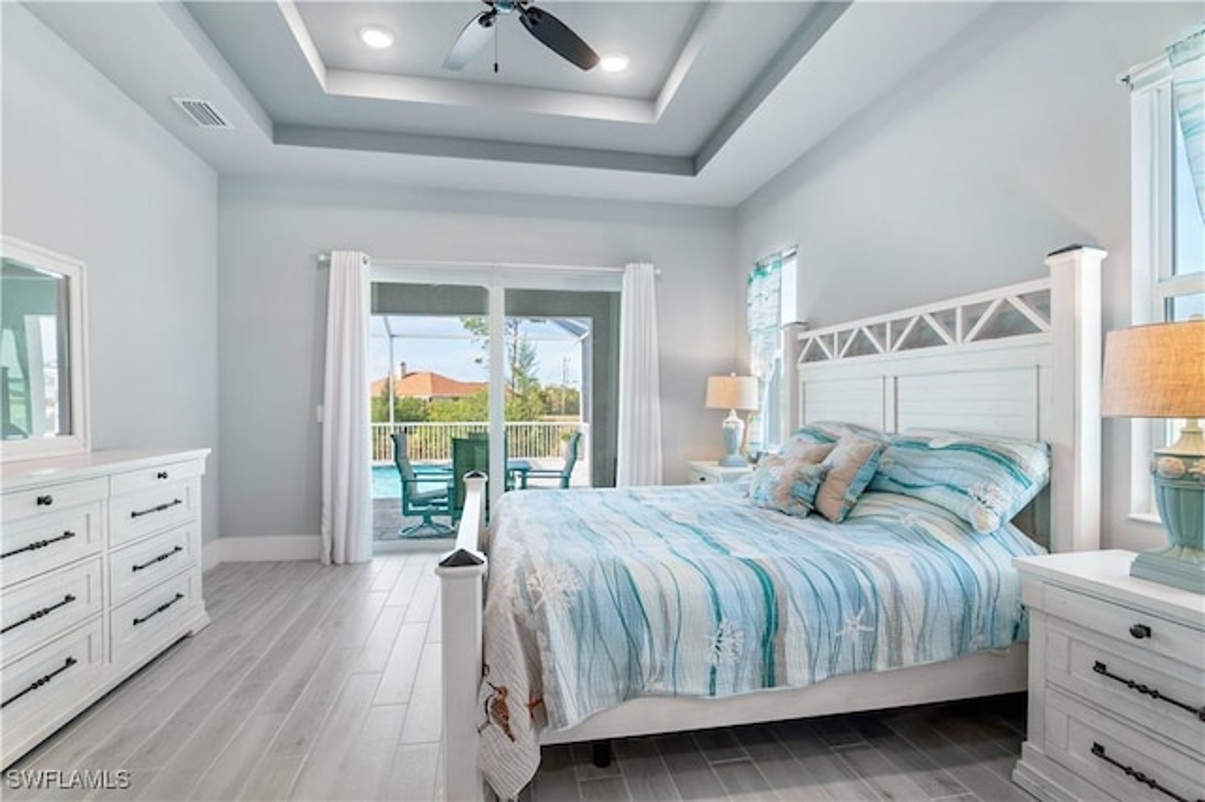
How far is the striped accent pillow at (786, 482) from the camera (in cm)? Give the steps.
Edge pixels: (752, 474), (816, 493)
Actual size ≈ 30.7 cm
Apparent size = √((816 - 752)² + (493 - 474)²) = 67 px
Focal length ≈ 570 px
Depth = focal length · actual size / apparent size = 570 · 30.7 / 67 = 261.2 cm
